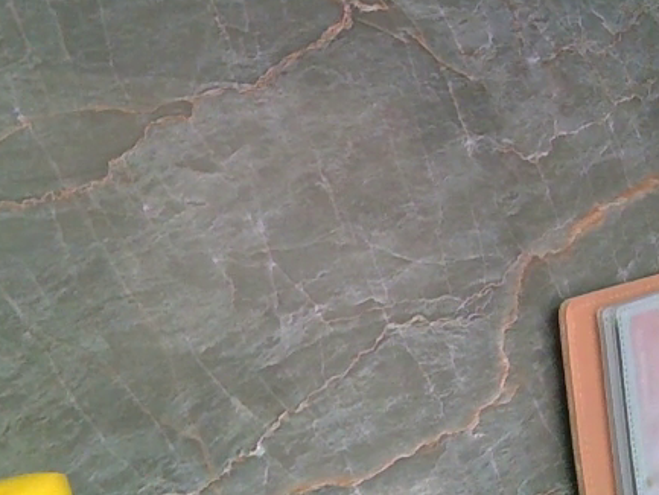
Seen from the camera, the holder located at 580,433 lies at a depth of 7.4 in.
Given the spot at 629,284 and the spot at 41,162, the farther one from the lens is the spot at 629,284.
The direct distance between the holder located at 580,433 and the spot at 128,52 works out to 6.8 in.
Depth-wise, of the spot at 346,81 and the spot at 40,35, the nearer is the spot at 40,35.
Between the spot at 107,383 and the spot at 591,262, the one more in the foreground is the spot at 107,383.
